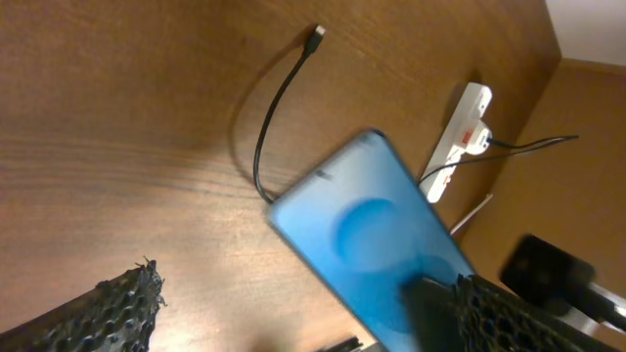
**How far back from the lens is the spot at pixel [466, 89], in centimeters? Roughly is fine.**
51 centimeters

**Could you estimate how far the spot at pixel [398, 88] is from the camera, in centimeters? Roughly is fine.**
39 centimeters

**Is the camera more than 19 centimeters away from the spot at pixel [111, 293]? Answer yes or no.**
no

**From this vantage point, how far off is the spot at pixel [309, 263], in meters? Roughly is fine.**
0.17 meters

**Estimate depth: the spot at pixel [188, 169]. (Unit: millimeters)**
259 millimeters

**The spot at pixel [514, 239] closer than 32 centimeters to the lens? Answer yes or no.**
no

